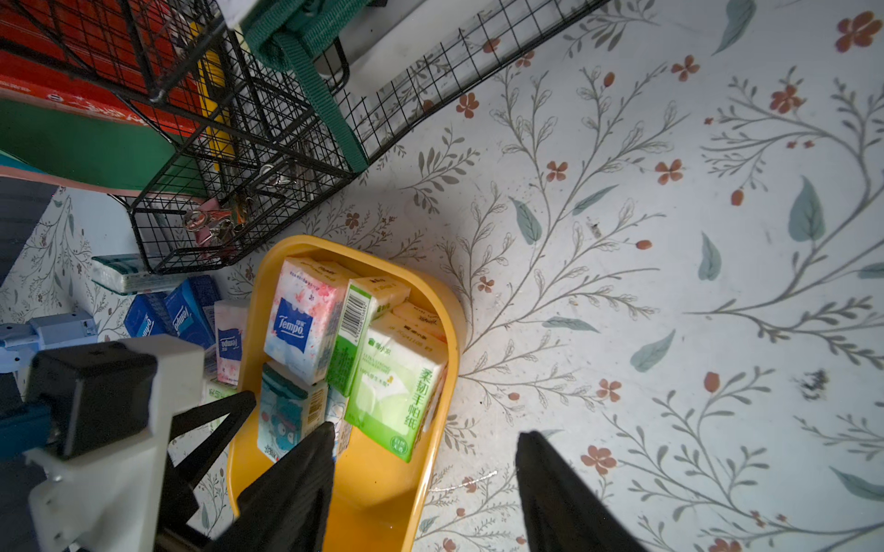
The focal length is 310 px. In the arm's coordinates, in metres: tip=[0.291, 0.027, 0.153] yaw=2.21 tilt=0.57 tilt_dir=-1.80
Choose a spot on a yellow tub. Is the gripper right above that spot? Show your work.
Yellow tub: pixel (379, 493)
Where the gripper would land: (507, 334)
Offset right in the picture ≈ -0.111 m
Offset up in the picture ≈ -0.146 m
Picture right, in the arm's axes = (cos(yaw), sin(yaw)) = (cos(2.21), sin(2.21)) = (-0.597, 0.803)
Picture up, in the arm's axes = (-sin(yaw), cos(yaw)) = (-0.803, -0.597)
Move = offset right · picture right + offset up · picture up = -0.111 · (-0.597, 0.803) + (-0.146) · (-0.803, -0.597) = (0.184, -0.002) m
Goal = tip + move = (0.291, 0.027) + (0.184, -0.002) = (0.475, 0.025) m
Length of the move = √(0.184² + (-0.002)²) = 0.184 m
Lined up (within 0.02 m)? 0.184 ≥ 0.02, so no
